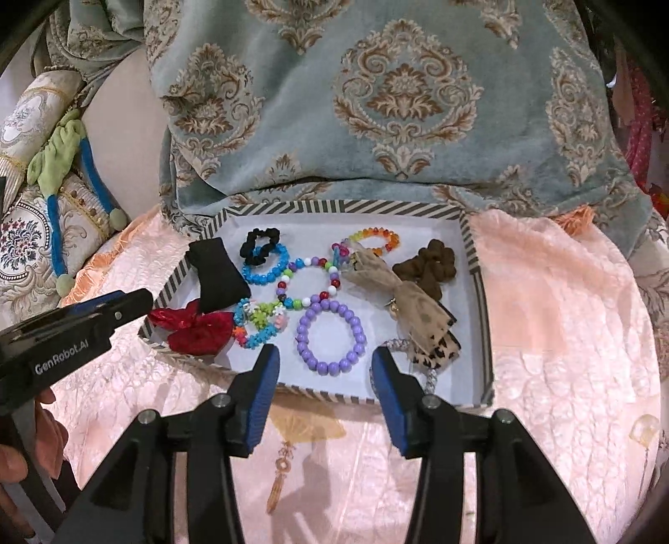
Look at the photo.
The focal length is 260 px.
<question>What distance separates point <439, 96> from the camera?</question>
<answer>10.4 in</answer>
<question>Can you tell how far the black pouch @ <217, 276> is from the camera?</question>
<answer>10.1 in</answer>
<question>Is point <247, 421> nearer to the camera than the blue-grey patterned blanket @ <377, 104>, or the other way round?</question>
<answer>Point <247, 421></answer>
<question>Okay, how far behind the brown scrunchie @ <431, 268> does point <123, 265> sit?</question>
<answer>5.3 in</answer>
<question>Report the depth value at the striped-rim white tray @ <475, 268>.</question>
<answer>8.4 in</answer>
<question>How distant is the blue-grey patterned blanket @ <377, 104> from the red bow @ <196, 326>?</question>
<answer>13.6 in</answer>
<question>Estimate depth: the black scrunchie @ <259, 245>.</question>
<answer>12.7 in</answer>
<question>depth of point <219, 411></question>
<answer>2.6 in</answer>
